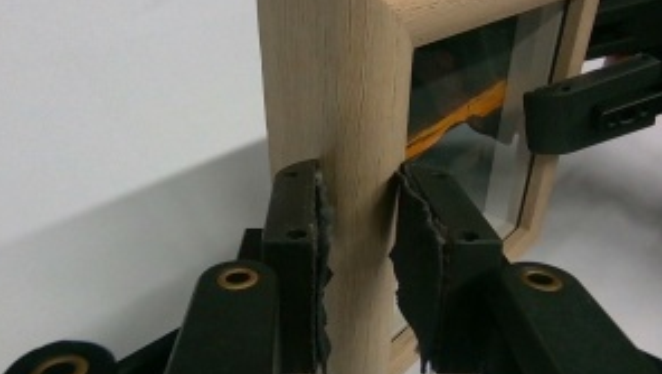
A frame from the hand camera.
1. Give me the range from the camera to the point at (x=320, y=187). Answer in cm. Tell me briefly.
The point at (x=320, y=187) is at a depth of 9.6 cm.
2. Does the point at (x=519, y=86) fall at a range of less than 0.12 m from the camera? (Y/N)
N
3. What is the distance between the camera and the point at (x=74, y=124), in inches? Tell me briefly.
The point at (x=74, y=124) is at a depth of 7.9 in.
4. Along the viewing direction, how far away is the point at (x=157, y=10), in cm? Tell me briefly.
Looking through the camera, the point at (x=157, y=10) is about 27.4 cm away.
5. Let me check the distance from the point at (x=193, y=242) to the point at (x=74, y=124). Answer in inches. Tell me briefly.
Measured point to point, the point at (x=193, y=242) and the point at (x=74, y=124) are 3.0 in apart.
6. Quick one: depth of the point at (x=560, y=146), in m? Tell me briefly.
From the viewpoint of this photo, the point at (x=560, y=146) is 0.163 m away.
